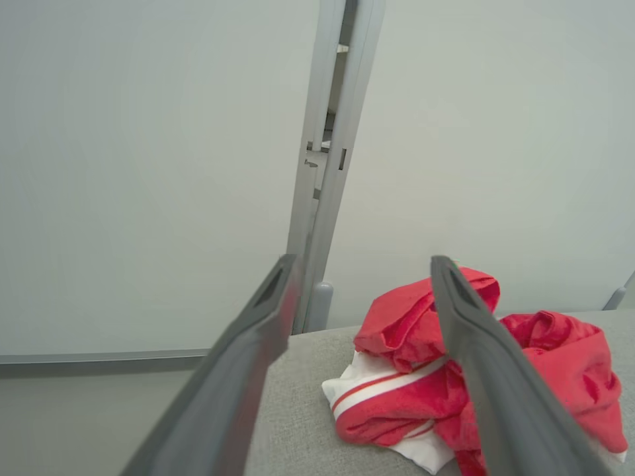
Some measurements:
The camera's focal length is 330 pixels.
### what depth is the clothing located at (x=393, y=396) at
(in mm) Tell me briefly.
Close to 223 mm.

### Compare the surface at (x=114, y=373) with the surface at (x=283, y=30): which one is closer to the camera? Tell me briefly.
The surface at (x=283, y=30) is in front.

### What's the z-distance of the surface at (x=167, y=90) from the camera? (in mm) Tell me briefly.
Somewhere near 486 mm.

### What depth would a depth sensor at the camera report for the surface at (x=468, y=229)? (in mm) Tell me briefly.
The camera is 674 mm from the surface at (x=468, y=229).

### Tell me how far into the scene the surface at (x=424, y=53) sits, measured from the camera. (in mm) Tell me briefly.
Depth: 502 mm.

